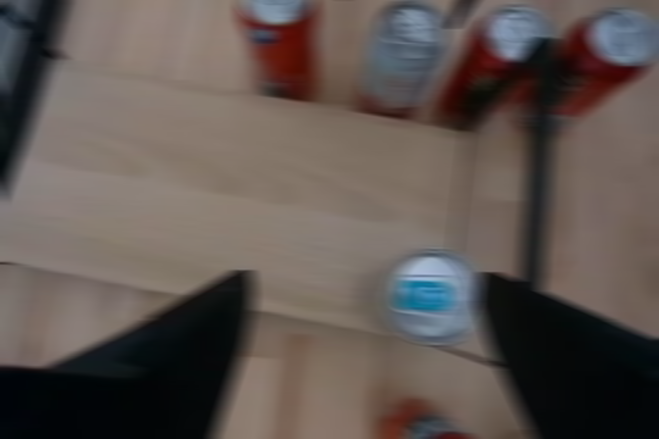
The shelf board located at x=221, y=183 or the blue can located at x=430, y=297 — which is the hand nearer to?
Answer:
the blue can
